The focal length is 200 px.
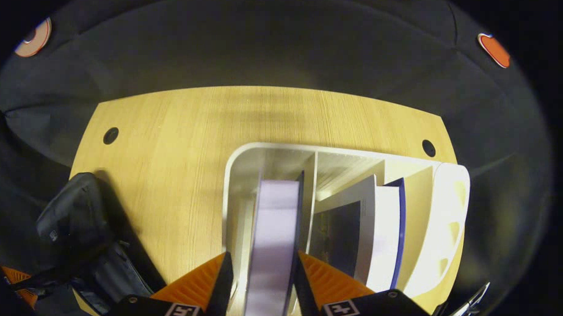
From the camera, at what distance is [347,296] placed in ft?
0.241

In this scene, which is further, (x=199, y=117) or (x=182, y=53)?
(x=199, y=117)

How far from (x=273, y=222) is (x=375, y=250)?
8.8cm

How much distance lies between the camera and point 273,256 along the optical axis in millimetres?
141

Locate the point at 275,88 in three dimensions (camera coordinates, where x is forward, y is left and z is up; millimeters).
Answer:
(438, 11, 186)

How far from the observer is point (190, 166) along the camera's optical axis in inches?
13.83

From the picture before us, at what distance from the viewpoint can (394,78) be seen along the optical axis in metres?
0.338

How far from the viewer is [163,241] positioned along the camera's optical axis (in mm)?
291

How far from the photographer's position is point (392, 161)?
21.6 centimetres

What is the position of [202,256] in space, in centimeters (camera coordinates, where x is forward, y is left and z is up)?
(28.8, 13.8, -19.9)

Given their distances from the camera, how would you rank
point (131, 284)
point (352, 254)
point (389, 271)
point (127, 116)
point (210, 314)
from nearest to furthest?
point (210, 314)
point (389, 271)
point (352, 254)
point (131, 284)
point (127, 116)

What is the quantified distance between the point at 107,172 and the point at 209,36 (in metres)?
0.405

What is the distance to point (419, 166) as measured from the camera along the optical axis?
0.721 feet

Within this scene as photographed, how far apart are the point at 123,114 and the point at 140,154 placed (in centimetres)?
17.3

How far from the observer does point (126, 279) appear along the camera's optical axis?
209 millimetres

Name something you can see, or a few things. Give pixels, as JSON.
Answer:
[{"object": "white bookshelf", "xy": [450, 227]}]

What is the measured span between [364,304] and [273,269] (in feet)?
0.306

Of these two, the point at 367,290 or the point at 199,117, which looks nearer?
the point at 367,290
